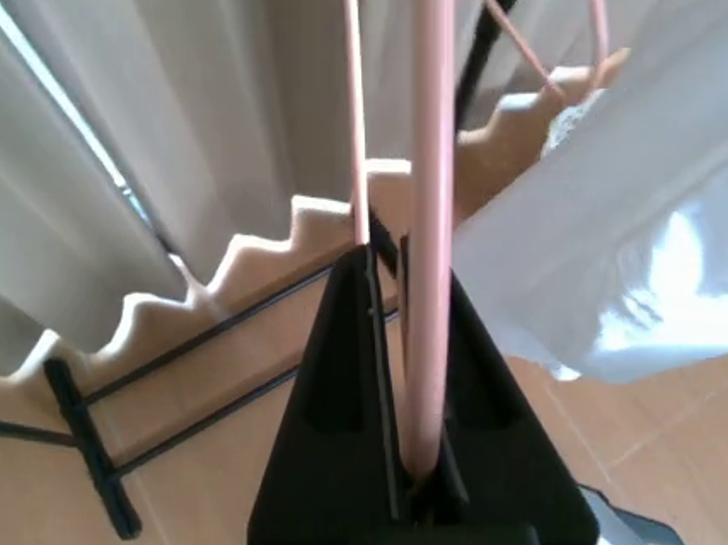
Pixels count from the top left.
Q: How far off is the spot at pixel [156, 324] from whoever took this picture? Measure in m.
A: 1.224 metres.
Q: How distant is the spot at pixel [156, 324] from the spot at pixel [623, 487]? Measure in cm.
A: 107.0 centimetres.
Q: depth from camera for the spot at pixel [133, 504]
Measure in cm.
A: 109.2 centimetres.
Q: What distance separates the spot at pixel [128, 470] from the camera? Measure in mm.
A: 1101 millimetres.
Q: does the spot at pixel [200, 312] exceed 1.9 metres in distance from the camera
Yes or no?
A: No.
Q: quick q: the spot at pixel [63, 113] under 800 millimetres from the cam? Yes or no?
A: Yes.
